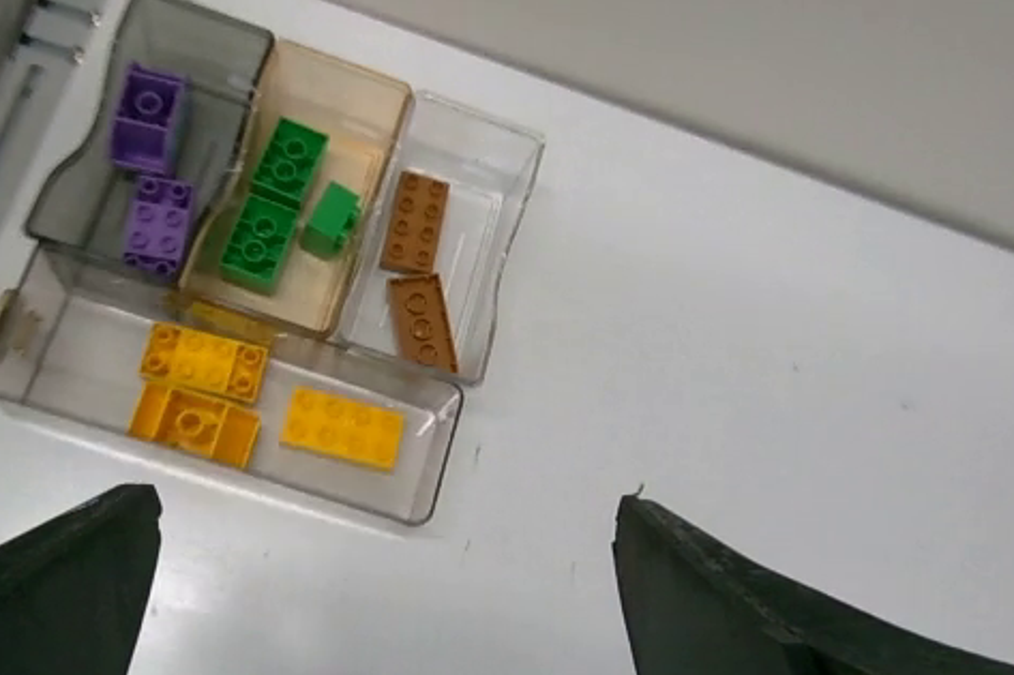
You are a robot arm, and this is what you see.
Prompt: If the purple brick at (151, 112) were nudged slightly leftward in the image, would it get farther sideways from the brown lego at (419, 204)? Answer in JSON.
Response: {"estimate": "yes"}

Prompt: Suppose the purple brick at (151, 112) stays put and the brown lego at (419, 204) gets nudged away from it. Seen from the camera, does the brown lego at (419, 204) slide left or right? Answer in JSON.
Response: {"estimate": "right"}

Prompt: Reading the photo row by row from the bottom, which of the green brick at (260, 236) or the purple brick at (151, 112) would you reach first? Answer in JSON.
Response: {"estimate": "the green brick"}

Prompt: Would a person facing the camera need to reach to their right to get the green brick at (260, 236)? Answer in JSON.
Response: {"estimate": "yes"}

